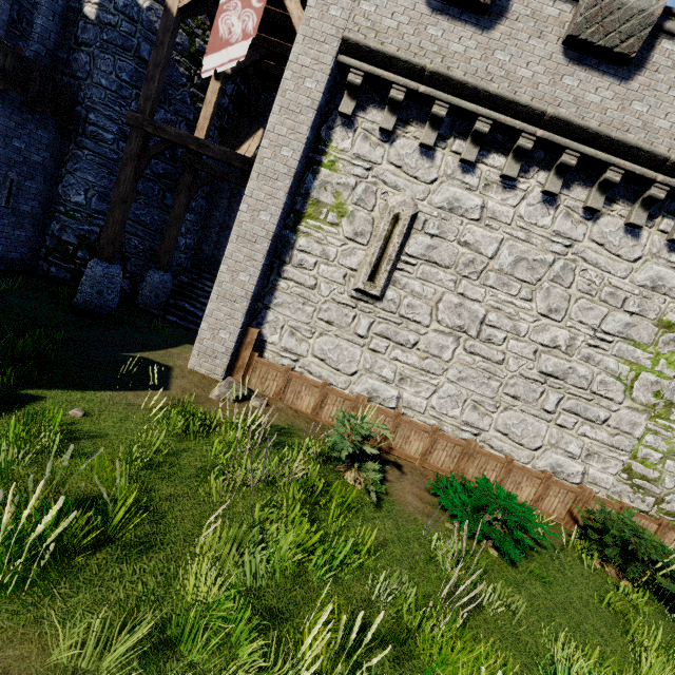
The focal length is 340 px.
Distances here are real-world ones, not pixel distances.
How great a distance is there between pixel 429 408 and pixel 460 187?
5413 mm

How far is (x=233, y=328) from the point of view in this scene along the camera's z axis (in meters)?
8.30

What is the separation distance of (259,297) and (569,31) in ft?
27.9

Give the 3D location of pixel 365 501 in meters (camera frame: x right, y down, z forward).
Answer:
(0.52, 3.05, 6.28)

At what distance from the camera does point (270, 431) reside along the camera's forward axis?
703 cm

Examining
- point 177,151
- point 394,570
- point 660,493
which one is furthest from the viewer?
point 177,151

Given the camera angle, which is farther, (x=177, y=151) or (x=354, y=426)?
(x=177, y=151)

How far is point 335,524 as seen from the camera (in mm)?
5363

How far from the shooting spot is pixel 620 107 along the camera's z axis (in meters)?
6.97

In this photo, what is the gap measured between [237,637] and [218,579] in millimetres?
519

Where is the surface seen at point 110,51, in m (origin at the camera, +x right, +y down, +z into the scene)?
(-6.84, -8.62, 10.16)

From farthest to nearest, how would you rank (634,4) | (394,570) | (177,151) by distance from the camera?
(177,151), (634,4), (394,570)

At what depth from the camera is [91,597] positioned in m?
2.99

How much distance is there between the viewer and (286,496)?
5336 millimetres

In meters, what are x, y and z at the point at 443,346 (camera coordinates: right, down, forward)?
(2.64, 0.22, 8.40)

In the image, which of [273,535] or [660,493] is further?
[660,493]

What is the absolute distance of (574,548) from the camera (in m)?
7.36

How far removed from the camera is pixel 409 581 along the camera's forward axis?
4.85 m

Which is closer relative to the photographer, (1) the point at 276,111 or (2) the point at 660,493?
(1) the point at 276,111

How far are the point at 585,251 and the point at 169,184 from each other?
42.7ft

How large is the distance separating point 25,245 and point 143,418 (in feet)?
30.1

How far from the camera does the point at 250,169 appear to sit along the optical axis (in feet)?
28.8

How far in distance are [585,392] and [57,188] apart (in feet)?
54.1
